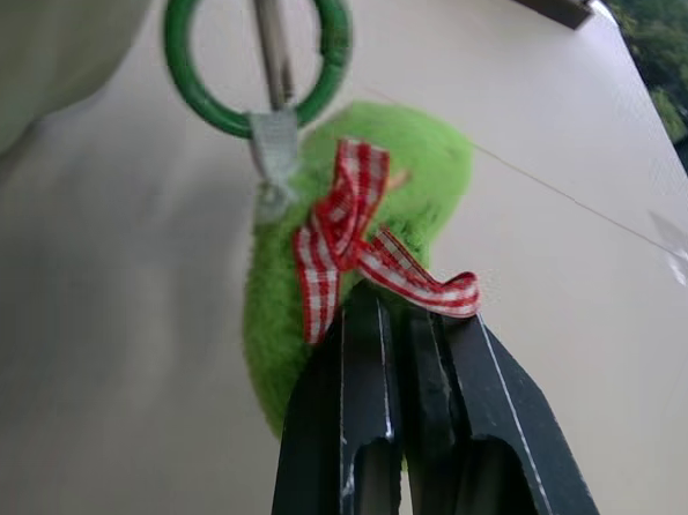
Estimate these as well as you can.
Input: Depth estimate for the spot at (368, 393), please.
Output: roughly 0.063 m
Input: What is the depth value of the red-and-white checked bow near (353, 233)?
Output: roughly 0.083 m
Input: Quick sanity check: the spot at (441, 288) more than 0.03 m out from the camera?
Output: yep
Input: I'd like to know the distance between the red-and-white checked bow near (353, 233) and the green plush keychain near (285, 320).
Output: roughly 0.020 m
